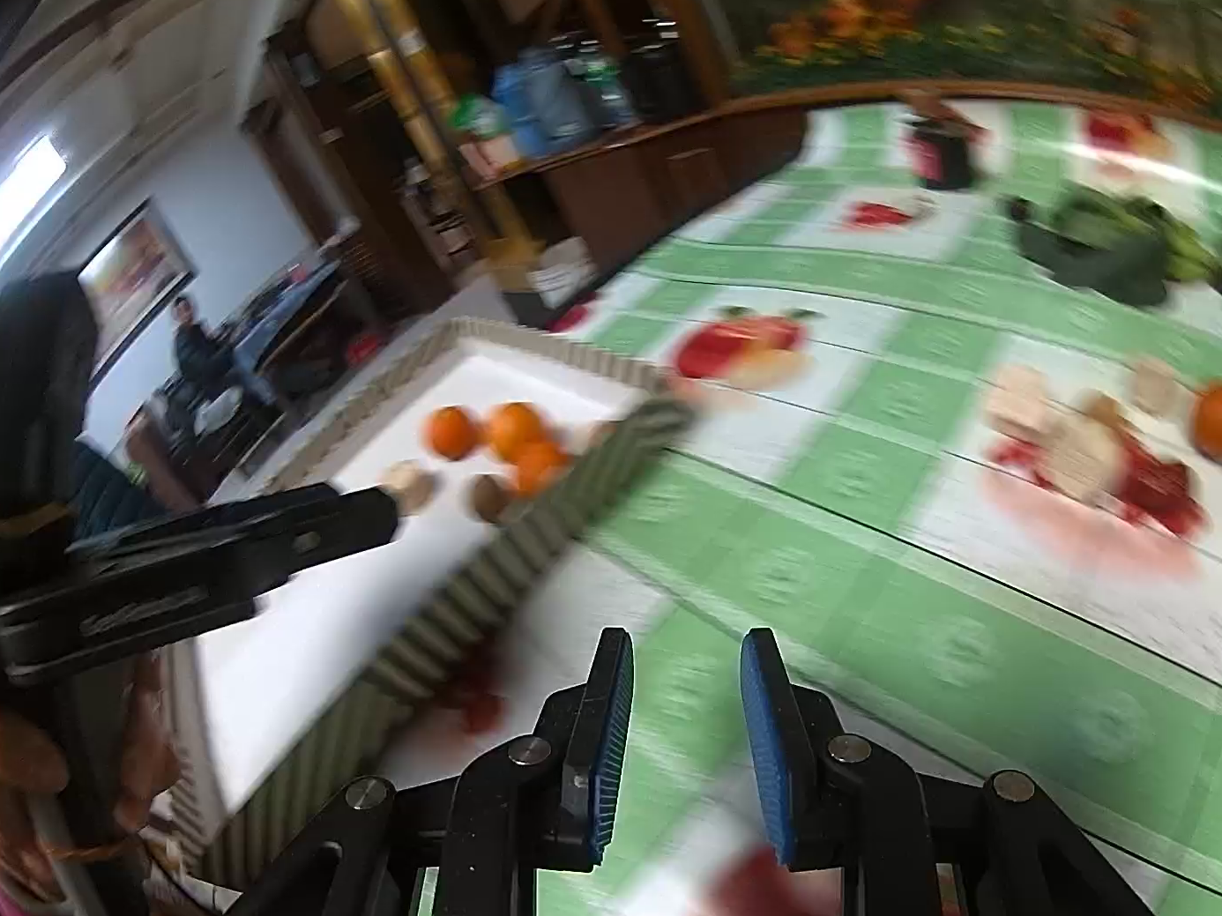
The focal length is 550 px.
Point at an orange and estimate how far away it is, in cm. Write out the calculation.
Position in the image: (513, 426)
Opposite edges: (491, 447), (535, 411)
Size in pixels = sqrt((535 - 491)^2 + (447 - 411)^2) = 57 px
True size ≈ 2.8 cm
Distance from the camera = focal length * true size / size in pixels = 550 * 2.8 / 57 = 27.0 cm
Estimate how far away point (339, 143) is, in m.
2.404
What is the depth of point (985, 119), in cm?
35.9
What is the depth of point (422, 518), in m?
0.278
